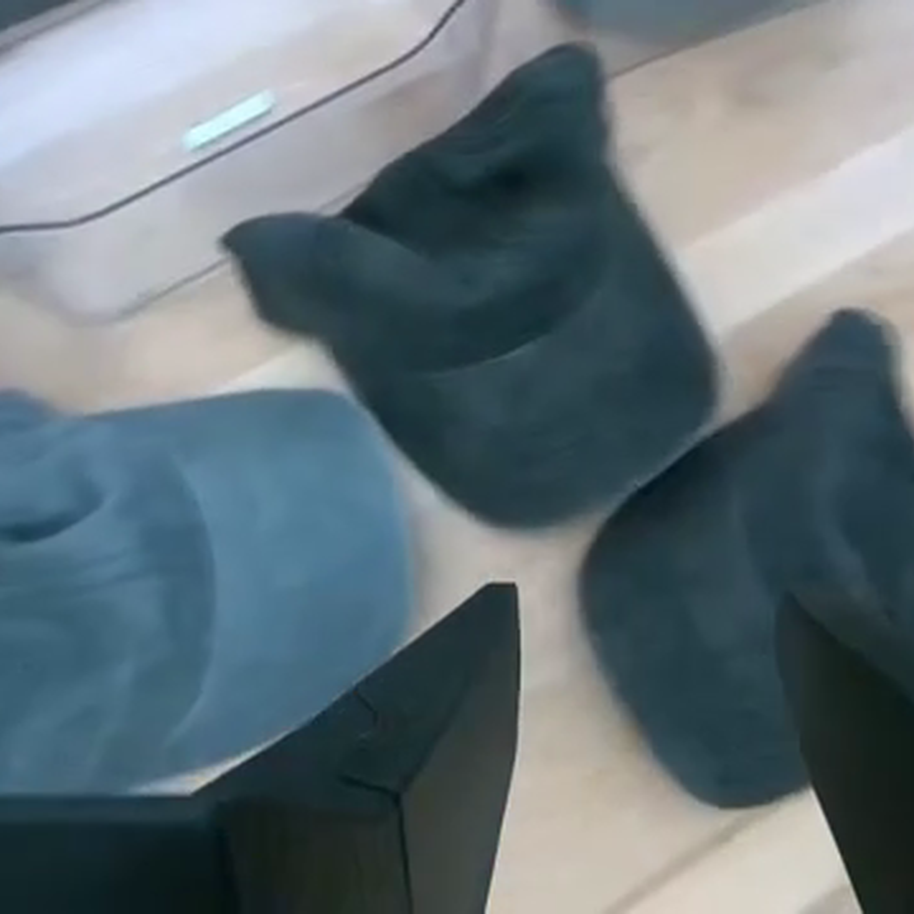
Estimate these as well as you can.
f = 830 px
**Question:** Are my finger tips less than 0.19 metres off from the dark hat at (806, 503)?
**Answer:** No.

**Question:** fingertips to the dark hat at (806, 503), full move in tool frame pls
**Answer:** 0.088 metres right, then 0.074 metres down, then 0.213 metres forward.

